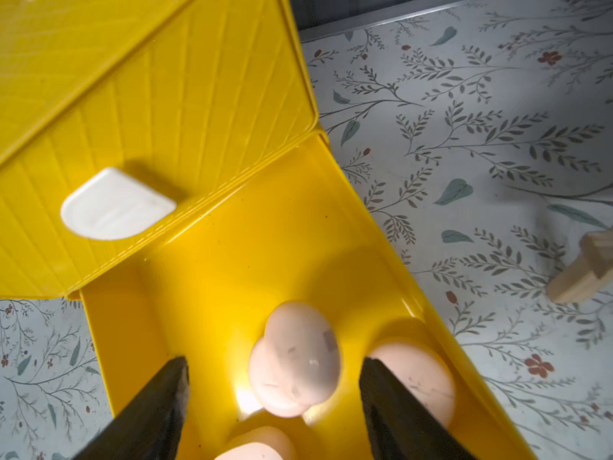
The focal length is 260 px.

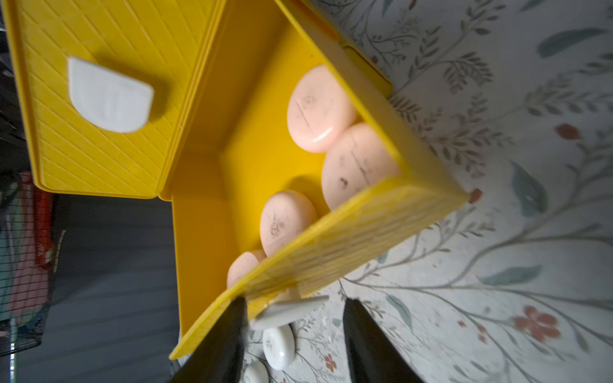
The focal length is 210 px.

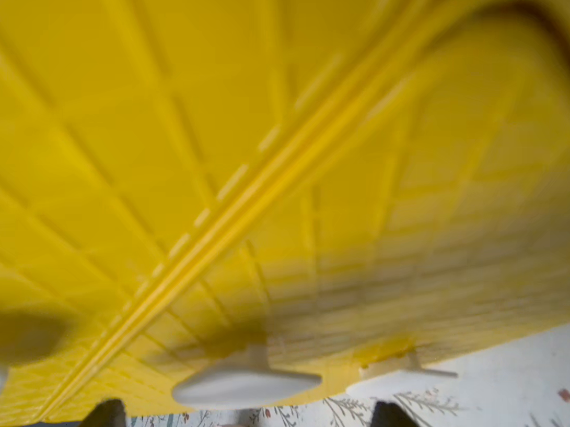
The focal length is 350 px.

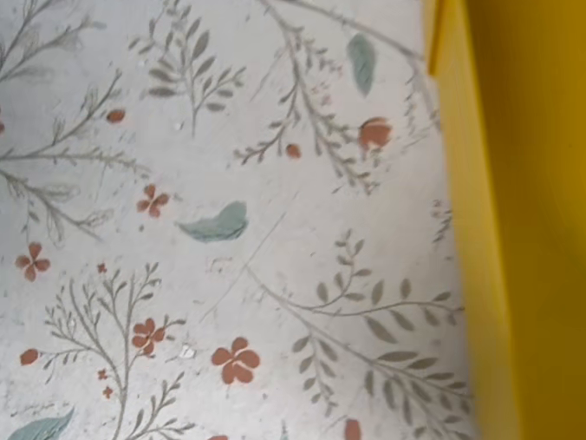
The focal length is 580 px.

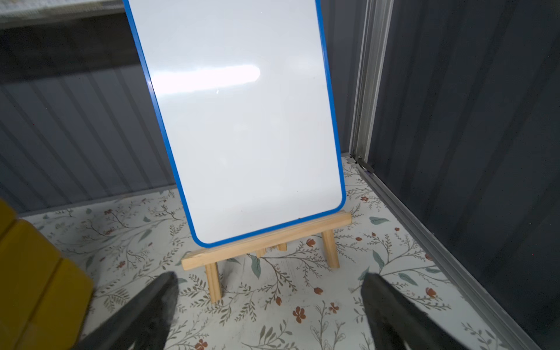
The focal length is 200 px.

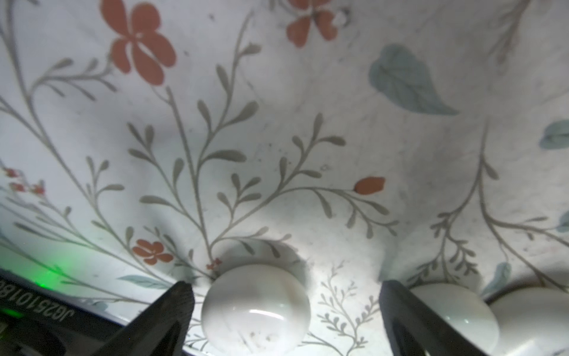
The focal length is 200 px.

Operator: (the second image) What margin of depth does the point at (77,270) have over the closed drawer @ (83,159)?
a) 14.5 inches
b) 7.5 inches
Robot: a
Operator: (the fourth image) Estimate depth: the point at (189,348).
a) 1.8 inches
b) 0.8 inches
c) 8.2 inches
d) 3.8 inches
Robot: c
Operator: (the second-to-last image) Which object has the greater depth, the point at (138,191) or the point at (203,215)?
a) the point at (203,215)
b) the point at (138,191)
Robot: b
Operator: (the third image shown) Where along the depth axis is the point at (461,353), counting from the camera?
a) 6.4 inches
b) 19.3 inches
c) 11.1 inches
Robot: a
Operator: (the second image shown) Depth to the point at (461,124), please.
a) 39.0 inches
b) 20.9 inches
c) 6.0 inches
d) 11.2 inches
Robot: c
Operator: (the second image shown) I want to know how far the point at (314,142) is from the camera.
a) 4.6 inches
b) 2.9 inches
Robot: a
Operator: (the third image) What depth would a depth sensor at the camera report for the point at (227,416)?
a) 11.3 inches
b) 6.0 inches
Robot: a
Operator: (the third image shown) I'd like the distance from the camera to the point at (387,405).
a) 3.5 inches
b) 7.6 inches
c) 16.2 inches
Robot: a
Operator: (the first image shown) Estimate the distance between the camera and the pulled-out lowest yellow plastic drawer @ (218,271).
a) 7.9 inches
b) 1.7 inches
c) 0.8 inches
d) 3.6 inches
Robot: a
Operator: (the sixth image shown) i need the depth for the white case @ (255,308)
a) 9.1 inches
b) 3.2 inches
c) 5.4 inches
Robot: b
